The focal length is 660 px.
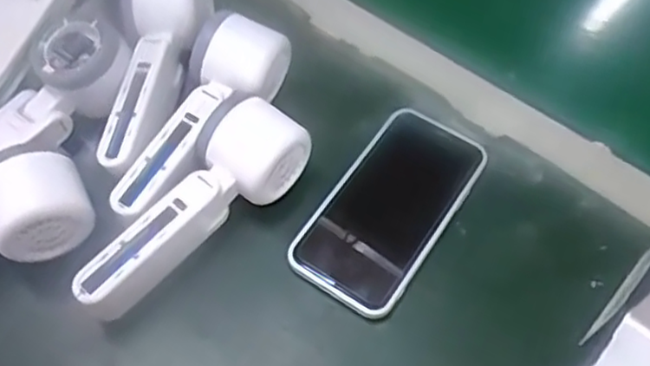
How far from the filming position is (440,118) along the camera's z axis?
0.460 m

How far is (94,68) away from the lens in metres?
0.419

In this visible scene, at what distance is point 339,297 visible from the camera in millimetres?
398

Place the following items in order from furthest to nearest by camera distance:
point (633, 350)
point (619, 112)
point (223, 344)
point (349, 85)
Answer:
point (619, 112) → point (349, 85) → point (223, 344) → point (633, 350)

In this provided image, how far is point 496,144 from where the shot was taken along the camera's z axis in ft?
1.476

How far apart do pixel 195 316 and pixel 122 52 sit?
17.7 centimetres

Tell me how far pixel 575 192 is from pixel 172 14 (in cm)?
29.6

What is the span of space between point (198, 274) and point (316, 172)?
10.2 cm

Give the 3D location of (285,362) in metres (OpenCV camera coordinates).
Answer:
(-0.023, 0.104, 0.381)

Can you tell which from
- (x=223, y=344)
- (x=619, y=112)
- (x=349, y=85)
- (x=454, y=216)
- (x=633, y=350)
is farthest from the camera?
(x=619, y=112)

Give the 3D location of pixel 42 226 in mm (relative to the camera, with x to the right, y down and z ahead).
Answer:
(-160, 25, 374)

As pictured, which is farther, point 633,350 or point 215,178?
point 215,178

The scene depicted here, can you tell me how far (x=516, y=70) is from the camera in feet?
3.801

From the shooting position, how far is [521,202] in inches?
17.06

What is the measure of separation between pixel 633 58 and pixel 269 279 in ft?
3.047

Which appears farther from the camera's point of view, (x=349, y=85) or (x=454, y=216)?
(x=349, y=85)

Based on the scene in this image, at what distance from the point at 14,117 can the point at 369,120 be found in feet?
0.761

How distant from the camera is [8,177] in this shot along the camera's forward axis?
367 mm

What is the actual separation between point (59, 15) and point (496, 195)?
30.5cm

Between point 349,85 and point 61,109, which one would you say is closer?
point 61,109

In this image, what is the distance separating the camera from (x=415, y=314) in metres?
0.400

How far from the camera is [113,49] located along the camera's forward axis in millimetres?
426

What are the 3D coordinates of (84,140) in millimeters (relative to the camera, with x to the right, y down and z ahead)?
(-160, -28, 440)
